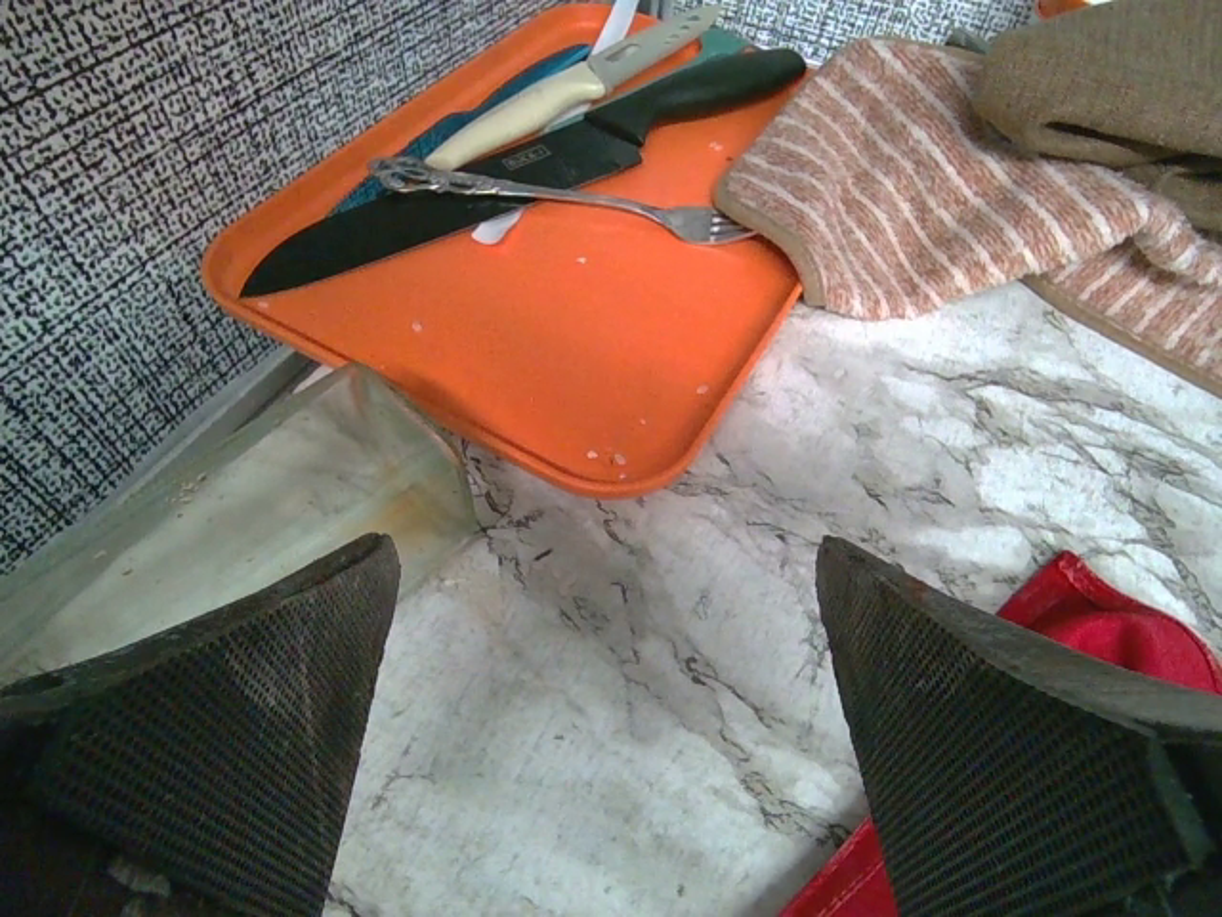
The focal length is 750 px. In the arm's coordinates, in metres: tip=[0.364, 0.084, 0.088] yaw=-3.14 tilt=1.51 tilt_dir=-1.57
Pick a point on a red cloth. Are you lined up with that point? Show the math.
Red cloth: pixel (1066, 602)
Going straight down, the gripper lands at: (573, 695)
Error right in the image ≈ 0.156 m
Error up in the image ≈ 0.030 m
Image right, in the arm's axes = (cos(yaw), sin(yaw)) = (cos(-3.14), sin(-3.14)) = (-1.000, -0.002)
Image up, in the arm's axes = (-sin(yaw), cos(yaw)) = (0.002, -1.000)
Move = error right × image right + error up × image up = 0.156 × (-1.000, -0.002) + 0.030 × (0.002, -1.000) = (-0.156, -0.030) m
Goal = tip + move = (0.364, 0.084) + (-0.156, -0.030) = (0.208, 0.054) m
Distance to move = √((-0.156)² + (-0.030)²) = 0.159 m
Lined up (within 0.02 m)? 0.159 ≥ 0.02, so no
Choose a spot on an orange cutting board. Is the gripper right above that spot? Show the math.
Orange cutting board: pixel (587, 344)
Going straight down, the gripper lands at: (573, 695)
Error right in the image ≈ 0.002 m
Error up in the image ≈ 0.138 m
Image right, in the arm's axes = (cos(yaw), sin(yaw)) = (cos(-3.14), sin(-3.14)) = (-1.000, -0.002)
Image up, in the arm's axes = (-sin(yaw), cos(yaw)) = (0.002, -1.000)
Move = error right × image right + error up × image up = 0.002 × (-1.000, -0.002) + 0.138 × (0.002, -1.000) = (-0.002, -0.138) m
Goal = tip + move = (0.364, 0.084) + (-0.002, -0.138) = (0.362, -0.054) m
Distance to move = √((-0.002)² + (-0.138)²) = 0.138 m
Lined up (within 0.02 m)? 0.138 ≥ 0.02, so no
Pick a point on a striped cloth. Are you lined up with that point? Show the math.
Striped cloth: pixel (902, 209)
Going straight down, the gripper lands at: (573, 695)
Error right in the image ≈ 0.135 m
Error up in the image ≈ 0.203 m
Image right, in the arm's axes = (cos(yaw), sin(yaw)) = (cos(-3.14), sin(-3.14)) = (-1.000, -0.002)
Image up, in the arm's axes = (-sin(yaw), cos(yaw)) = (0.002, -1.000)
Move = error right × image right + error up × image up = 0.135 × (-1.000, -0.002) + 0.203 × (0.002, -1.000) = (-0.135, -0.203) m
Goal = tip + move = (0.364, 0.084) + (-0.135, -0.203) = (0.229, -0.119) m
Distance to move = √((-0.135)² + (-0.203)²) = 0.244 m
Lined up (within 0.02 m)? 0.244 ≥ 0.02, so no
